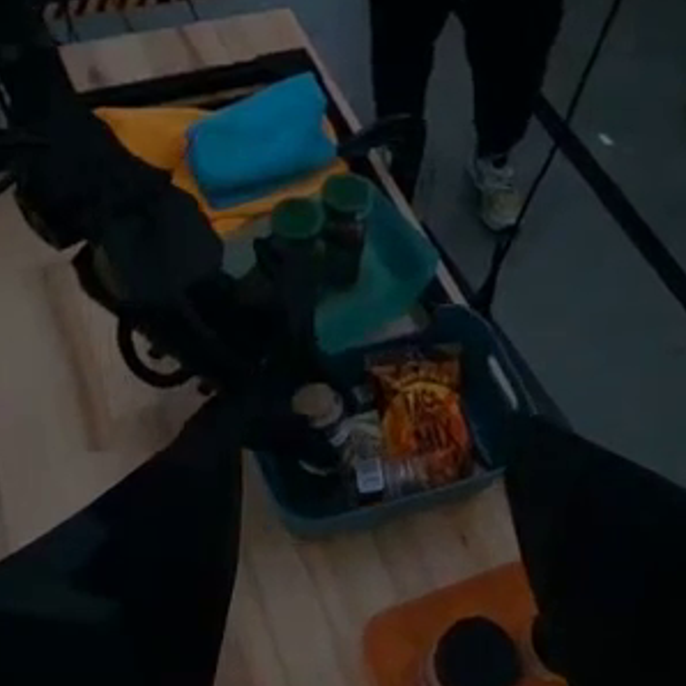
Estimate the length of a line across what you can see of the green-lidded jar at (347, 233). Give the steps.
Actual size ≈ 9.5 cm
Edge pixels: (347, 176), (347, 286)
Apparent size = 286 - 176 = 110 px
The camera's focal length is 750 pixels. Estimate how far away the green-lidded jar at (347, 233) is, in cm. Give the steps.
Depth = focal length * actual size / apparent size = 750 * 9.5 / 110 = 64.8 cm
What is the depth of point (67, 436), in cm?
59.9
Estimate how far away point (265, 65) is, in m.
0.869
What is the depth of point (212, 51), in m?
0.891
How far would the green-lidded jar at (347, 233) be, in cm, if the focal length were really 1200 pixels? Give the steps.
Depth = focal length * actual size / apparent size = 1200 * 9.5 / 110 = 103.6 cm
